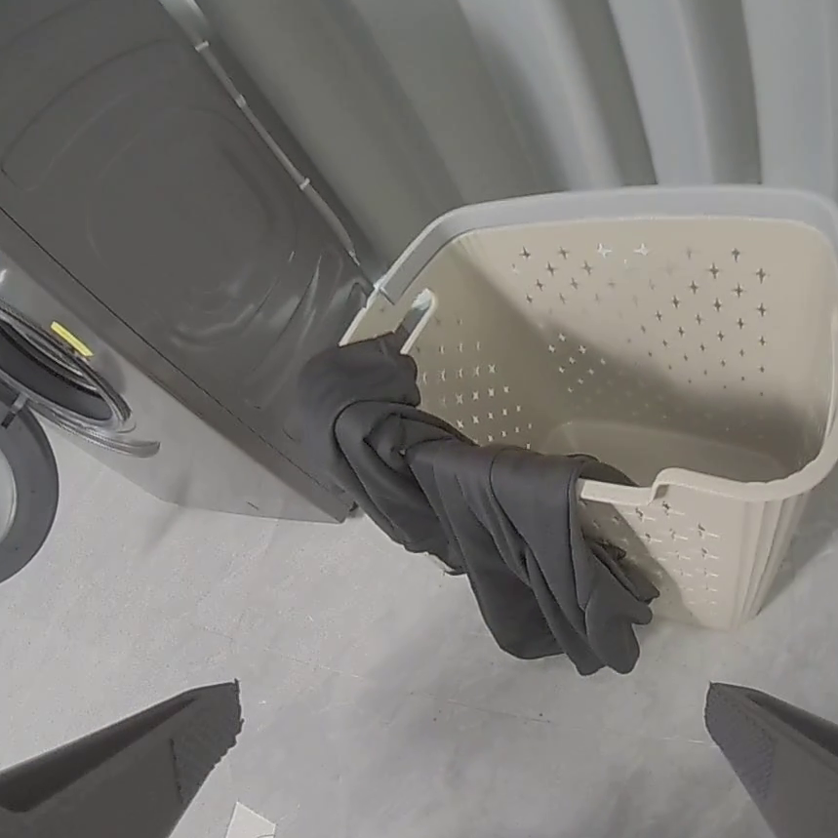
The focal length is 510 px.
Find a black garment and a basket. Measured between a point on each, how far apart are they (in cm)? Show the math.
Black garment: pixel (496, 510), depth ~ 33.4 cm
Basket: pixel (671, 334), depth ~ 48.7 cm
Gap in the image plane ~ 24.3 cm
Depth gap = 48.7 - 33.4 = 15.3 cm
Straight-line distance = sqrt(gap in the image plane**2 + depth gap**2) = sqrt(24.3**2 + 15.3**2) = 28.7 cm
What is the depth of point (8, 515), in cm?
72.9
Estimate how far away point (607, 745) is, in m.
0.467
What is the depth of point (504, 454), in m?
0.331
